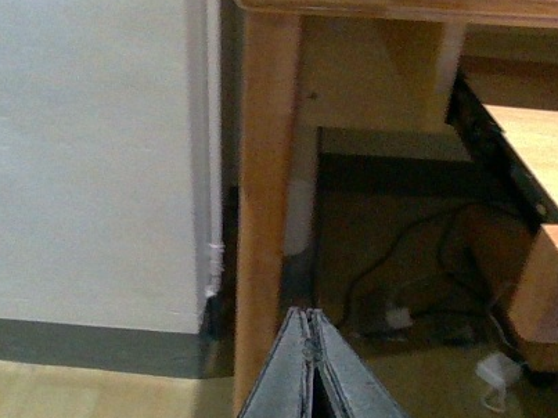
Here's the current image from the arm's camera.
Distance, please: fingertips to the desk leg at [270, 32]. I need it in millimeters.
Distance is 306 millimeters.
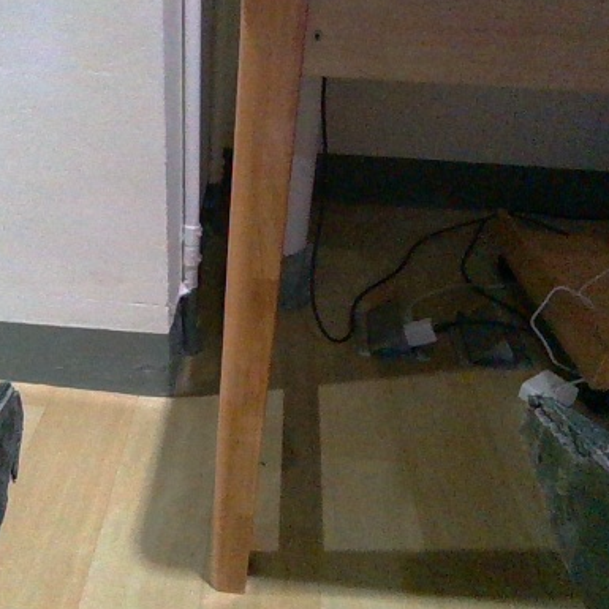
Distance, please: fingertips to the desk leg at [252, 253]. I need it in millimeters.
Distance is 350 millimeters.
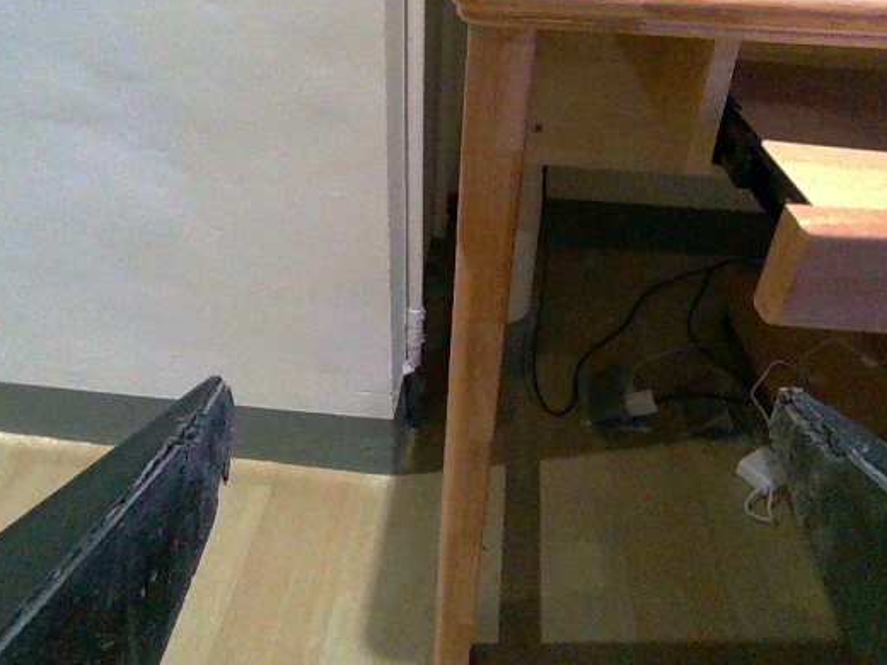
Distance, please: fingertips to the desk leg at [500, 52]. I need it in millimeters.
Distance is 308 millimeters.
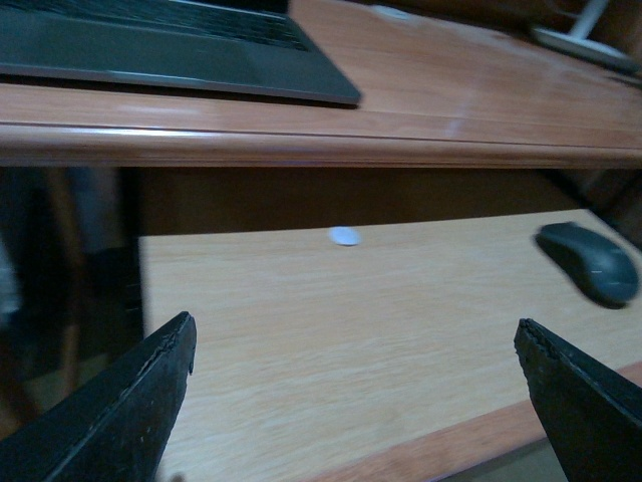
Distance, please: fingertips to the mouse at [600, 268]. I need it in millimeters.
Distance is 341 millimeters.
